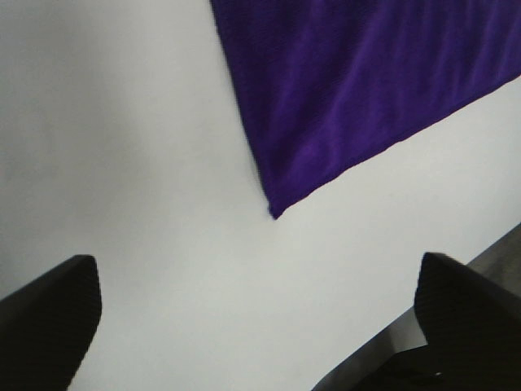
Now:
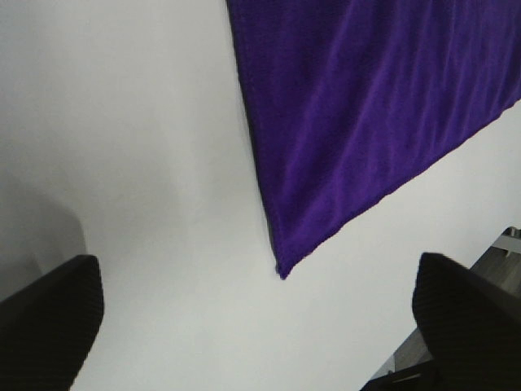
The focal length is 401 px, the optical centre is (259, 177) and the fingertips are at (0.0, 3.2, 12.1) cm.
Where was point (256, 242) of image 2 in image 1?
[246, 184]
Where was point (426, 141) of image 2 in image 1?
[447, 85]
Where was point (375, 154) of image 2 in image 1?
[378, 100]
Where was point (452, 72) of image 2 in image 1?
[478, 10]
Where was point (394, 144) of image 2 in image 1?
[403, 89]
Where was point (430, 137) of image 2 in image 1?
[451, 81]
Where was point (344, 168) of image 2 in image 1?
[340, 113]
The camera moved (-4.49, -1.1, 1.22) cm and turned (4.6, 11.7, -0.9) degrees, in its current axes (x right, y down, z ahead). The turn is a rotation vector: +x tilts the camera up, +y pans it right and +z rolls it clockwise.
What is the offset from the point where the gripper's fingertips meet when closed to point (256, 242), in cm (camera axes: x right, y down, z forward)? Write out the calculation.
In image 1: (246, 184)
Lens distortion: small
Without the rotation = (246, 184) rotated by (-4.6, -11.7, 0.9) degrees = (162, 216)
Parallax in x = 162 - 256 = -94 px
Pixels from centre = 162 - 259 = -97 px
Depth = (focal length * move right - pixels from centre * move ahead) / parallax = (401 * (-4.49) - (-97) * 1.22) / (-94) = (-1800.49 - (-118.34)) / (-94) = -1682.15 / (-94) = 17.9 cm
Right of the camera = (x - centre x) * depth / focal length = (256 - 259) * 17.9 / 401 = -0.1 cm
Down from the camera = (y - centre y) * depth / focal length = (242 - 177) * 17.9 / 401 = 2.9 cm
From the fingertips = (right, down, depth) - fingertips = (-0.1, 2.9, 17.9) - (0.0, 3.2, 12.1) = (-0.1, -0.3, 5.8) cm
Between the fingers? no
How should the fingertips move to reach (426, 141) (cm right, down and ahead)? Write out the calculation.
In image 1: (447, 85)
Lens distortion: small
Without the rotation = (447, 85) rotated by (-4.6, -11.7, 0.9) degrees = (354, 126)
Parallax in x = 354 - 426 = -72 px
Pixels from centre = 354 - 259 = 95 px
Depth = (focal length * move right - pixels from centre * move ahead) / parallax = (401 * (-4.49) - 95 * 1.22) / (-72) = (-1800.49 - 115.9) / (-72) = -1916.39 / (-72) = 26.6 cm
Right of the camera = (x - centre x) * depth / focal length = (426 - 259) * 26.6 / 401 = 11.1 cm
Down from the camera = (y - centre y) * depth / focal length = (141 - 177) * 26.6 / 401 = -2.4 cm
From the fingertips = (right, down, depth) - fingertips = (11.1, -2.4, 26.6) - (0.0, 3.2, 12.1) = (11.1, -5.6, 14.5) cm
Between the fingers? no
